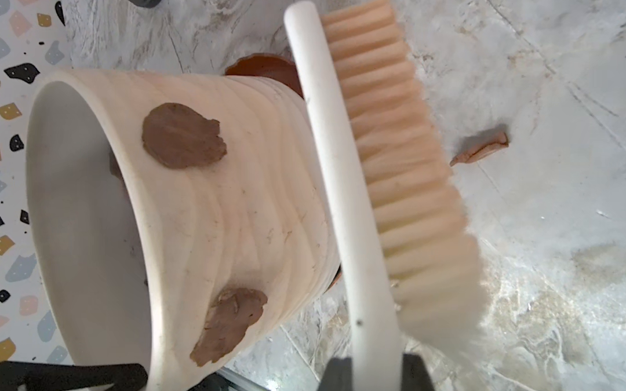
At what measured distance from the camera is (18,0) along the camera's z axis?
28.18 inches

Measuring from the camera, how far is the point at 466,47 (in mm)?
235

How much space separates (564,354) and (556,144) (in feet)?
0.410

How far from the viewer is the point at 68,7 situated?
27.14 inches

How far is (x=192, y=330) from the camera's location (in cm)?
21.9

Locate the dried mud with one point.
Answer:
(183, 135)

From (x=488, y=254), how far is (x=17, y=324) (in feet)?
2.629

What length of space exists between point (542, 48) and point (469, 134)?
0.221 feet

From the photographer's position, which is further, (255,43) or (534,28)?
(255,43)

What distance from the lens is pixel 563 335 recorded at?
9.10 inches

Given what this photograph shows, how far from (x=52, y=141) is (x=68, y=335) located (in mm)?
134

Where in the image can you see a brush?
(400, 171)

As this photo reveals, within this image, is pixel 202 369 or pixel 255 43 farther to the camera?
pixel 255 43

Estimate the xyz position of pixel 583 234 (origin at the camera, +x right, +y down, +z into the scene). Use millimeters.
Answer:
(160, 22, 210)

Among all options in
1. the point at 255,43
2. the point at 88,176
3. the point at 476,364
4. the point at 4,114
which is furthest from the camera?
the point at 4,114

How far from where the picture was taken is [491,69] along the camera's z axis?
0.227 m

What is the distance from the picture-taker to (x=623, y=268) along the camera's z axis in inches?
7.82

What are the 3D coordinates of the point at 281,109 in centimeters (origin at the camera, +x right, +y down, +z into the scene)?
(-1.9, -5.7, 27.3)

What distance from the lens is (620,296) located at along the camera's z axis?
203 millimetres
